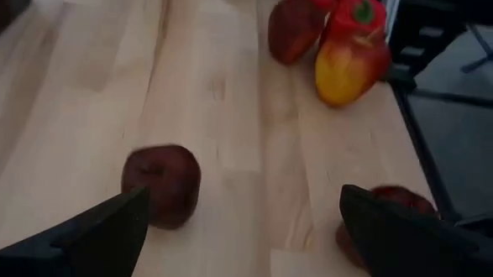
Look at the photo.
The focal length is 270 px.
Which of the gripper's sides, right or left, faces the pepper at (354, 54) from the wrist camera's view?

right

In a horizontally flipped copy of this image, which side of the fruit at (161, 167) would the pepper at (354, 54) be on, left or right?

left

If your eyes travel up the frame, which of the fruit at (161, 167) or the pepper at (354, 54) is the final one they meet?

the pepper

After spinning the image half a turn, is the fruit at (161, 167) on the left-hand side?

no

